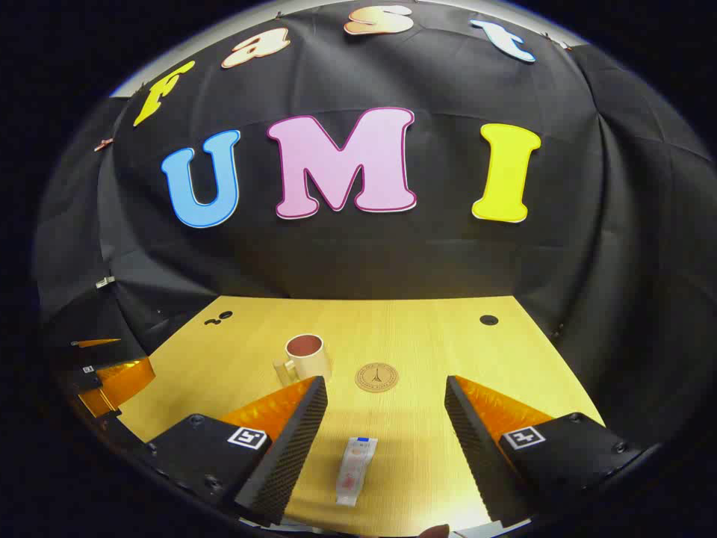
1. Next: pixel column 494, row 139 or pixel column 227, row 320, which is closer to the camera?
pixel column 494, row 139
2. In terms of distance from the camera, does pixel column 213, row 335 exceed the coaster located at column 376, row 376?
yes
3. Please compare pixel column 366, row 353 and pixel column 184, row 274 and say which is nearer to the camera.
pixel column 366, row 353
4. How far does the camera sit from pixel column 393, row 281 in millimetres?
688 millimeters
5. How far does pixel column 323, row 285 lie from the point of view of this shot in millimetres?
736 millimeters
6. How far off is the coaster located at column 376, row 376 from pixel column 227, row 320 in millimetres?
538 millimeters
